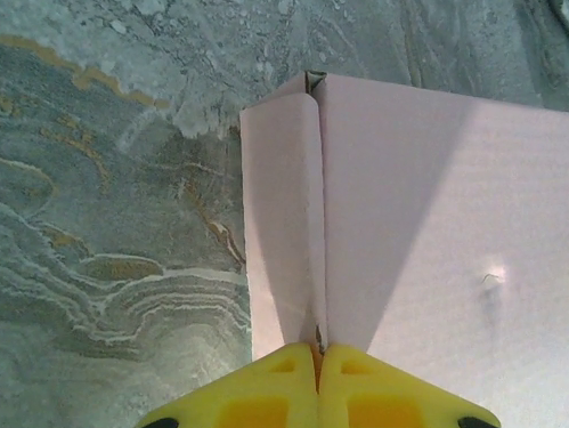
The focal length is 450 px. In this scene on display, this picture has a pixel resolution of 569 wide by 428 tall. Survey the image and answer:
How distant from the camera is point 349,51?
0.447ft

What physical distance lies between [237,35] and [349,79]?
0.109ft

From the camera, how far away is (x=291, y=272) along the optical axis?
97mm

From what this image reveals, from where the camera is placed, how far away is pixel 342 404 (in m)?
0.067

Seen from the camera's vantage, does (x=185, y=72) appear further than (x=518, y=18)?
No

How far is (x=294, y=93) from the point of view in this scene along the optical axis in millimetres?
94

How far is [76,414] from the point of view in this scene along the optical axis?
92 mm

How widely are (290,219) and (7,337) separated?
0.186ft

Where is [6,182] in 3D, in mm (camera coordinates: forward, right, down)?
(81, -49, -6)

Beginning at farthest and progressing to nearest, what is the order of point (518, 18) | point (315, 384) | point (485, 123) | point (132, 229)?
point (518, 18), point (485, 123), point (132, 229), point (315, 384)

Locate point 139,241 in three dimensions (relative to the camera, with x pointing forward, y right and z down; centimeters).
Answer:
(9.8, -3.1, 0.6)

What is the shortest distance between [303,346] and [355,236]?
0.025m

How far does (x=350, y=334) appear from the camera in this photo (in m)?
0.097

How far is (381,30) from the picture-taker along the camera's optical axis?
146 millimetres

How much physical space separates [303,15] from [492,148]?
0.065 m

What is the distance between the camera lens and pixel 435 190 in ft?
0.361

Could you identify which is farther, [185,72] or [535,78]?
[535,78]

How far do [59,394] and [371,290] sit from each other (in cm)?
6.6

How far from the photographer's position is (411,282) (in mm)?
107

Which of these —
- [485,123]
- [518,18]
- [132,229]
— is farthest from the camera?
[518,18]

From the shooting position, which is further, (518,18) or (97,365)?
(518,18)

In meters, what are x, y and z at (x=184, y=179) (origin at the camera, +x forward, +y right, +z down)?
(0.103, -0.023, -0.008)
